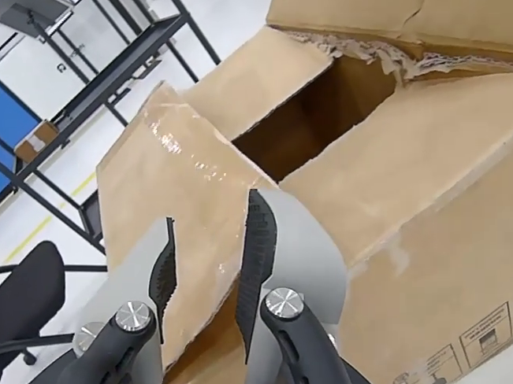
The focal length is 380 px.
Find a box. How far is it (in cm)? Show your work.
Pixel: (44, 132)
Endpoints: (18, 158), (53, 125)
Span in the image = sqrt((53 - 18)**2 + (158 - 125)**2) = 48 px
Actual span ~ 16.2 cm
Depth = focal length * actual span / span in the image = 380 * 16.2 / 48 = 128.2 cm
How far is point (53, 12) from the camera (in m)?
2.125
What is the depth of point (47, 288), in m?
1.196
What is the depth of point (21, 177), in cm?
121.1
